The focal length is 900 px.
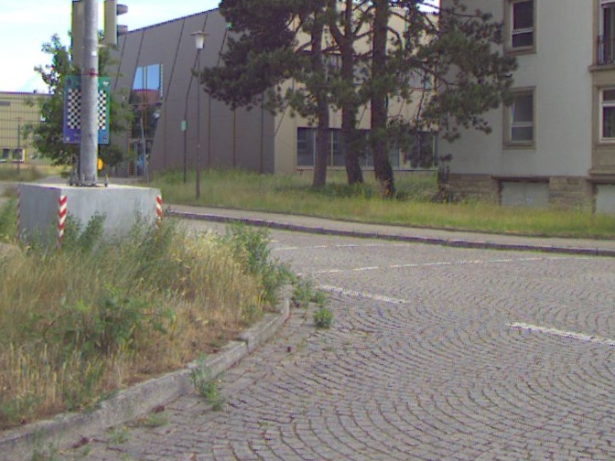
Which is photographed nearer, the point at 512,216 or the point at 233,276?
the point at 233,276

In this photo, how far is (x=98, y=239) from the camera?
9.66 metres

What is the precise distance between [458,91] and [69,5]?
2096 cm

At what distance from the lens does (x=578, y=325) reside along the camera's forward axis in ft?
28.3

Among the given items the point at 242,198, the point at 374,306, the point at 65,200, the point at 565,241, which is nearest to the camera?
the point at 374,306

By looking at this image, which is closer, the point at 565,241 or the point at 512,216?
the point at 565,241

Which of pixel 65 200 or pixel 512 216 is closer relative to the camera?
pixel 65 200

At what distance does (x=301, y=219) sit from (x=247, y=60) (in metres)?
11.3

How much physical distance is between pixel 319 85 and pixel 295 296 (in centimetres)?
2121

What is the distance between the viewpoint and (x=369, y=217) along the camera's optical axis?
22.2 meters

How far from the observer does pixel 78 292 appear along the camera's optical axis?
21.7 ft

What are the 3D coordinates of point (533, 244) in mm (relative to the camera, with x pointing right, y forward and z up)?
(4148, 17661, -225)

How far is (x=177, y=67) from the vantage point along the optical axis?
183 ft

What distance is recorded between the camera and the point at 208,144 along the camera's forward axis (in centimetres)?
5303

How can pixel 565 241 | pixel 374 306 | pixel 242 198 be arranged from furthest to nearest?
pixel 242 198, pixel 565 241, pixel 374 306

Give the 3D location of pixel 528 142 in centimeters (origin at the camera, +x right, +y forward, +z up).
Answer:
(819, 3508, 324)

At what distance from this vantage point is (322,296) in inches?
386

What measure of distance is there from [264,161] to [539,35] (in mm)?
18241

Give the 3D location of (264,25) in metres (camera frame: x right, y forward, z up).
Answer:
(-1.99, 39.95, 8.84)

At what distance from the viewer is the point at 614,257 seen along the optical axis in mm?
14723

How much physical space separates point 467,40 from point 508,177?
7.65 m

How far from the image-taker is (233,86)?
33.4 metres

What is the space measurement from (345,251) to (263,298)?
5852 millimetres
